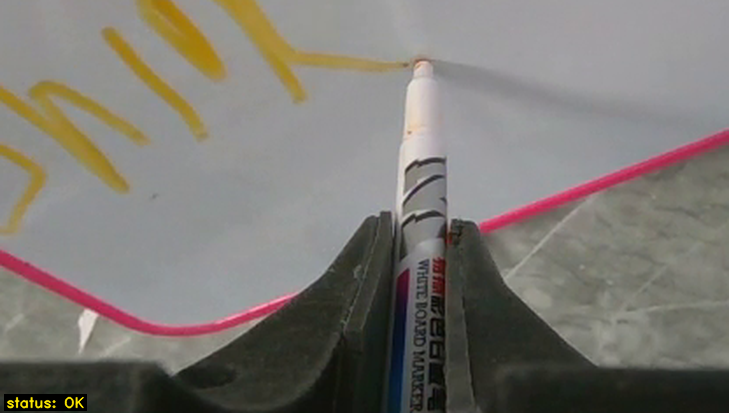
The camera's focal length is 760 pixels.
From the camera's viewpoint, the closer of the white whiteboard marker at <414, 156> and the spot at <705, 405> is the spot at <705, 405>.
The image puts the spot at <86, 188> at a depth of 21.1cm.
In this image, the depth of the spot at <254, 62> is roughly 18.0cm.
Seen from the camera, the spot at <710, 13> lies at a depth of 18.1cm.
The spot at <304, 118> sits 19.7cm from the camera.
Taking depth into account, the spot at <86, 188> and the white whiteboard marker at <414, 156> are 10.1cm apart.
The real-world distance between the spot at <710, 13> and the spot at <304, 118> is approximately 10.7cm.
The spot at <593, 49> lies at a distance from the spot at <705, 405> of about 16.9cm.
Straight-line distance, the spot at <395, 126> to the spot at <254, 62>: 4.3cm.
